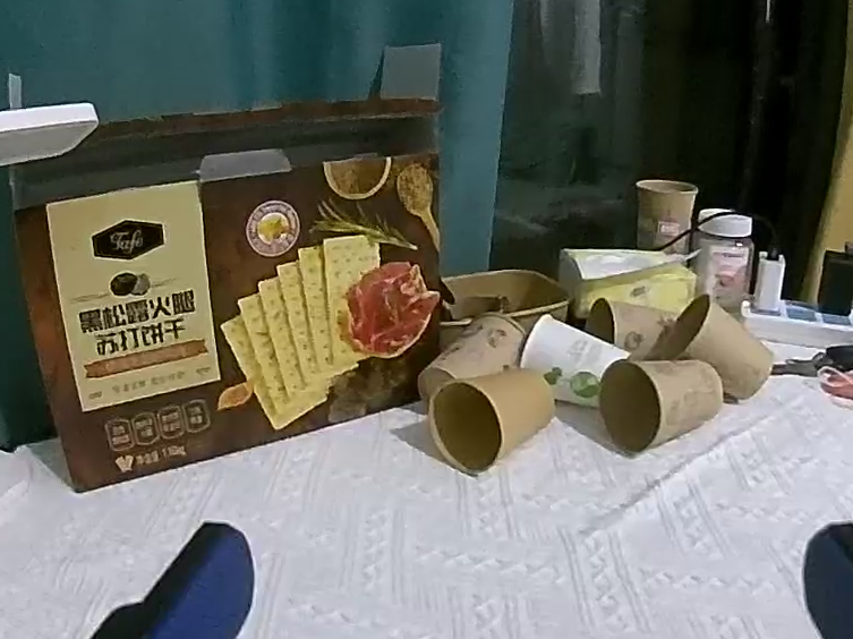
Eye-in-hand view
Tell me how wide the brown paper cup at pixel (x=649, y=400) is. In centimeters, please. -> Roughly 6.2 cm.
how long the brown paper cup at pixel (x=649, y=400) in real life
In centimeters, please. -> Roughly 9.9 cm.
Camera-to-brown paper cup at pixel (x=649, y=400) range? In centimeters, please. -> Roughly 53.2 cm.
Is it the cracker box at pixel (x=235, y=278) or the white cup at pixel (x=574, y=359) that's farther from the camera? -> The white cup.
